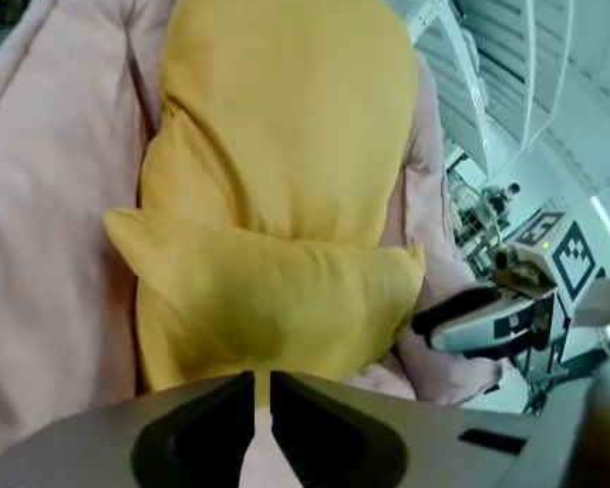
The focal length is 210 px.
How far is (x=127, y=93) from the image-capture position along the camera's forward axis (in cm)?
12.9

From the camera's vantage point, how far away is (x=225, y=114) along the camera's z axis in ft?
0.527

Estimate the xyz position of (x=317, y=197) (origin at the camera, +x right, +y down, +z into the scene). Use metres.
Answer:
(0.014, -0.048, 0.222)

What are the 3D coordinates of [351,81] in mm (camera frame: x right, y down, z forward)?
(57, -174, 210)

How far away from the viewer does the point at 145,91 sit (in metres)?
0.165

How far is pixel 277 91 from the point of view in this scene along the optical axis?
0.172 meters

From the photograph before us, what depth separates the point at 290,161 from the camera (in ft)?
0.653

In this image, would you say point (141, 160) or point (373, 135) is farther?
point (373, 135)

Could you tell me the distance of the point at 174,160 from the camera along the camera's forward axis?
160mm

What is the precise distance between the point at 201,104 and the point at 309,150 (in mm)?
107

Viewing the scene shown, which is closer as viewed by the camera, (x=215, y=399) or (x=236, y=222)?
(x=215, y=399)

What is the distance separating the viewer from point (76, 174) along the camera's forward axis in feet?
0.237

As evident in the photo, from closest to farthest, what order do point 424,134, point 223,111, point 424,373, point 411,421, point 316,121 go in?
point 411,421 → point 223,111 → point 316,121 → point 424,373 → point 424,134

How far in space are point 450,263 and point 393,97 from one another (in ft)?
0.866

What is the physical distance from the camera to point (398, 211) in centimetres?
38.2

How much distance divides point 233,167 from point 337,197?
0.115 m

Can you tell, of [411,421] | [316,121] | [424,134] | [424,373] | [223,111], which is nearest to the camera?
[411,421]

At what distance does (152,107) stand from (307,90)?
0.530 ft

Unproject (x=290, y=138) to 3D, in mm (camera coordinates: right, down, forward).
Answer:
(-11, -98, 192)

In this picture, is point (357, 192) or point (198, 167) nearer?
point (198, 167)

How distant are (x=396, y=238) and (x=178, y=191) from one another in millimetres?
340

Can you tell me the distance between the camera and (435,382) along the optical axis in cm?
28.0

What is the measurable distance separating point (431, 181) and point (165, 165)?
449 mm
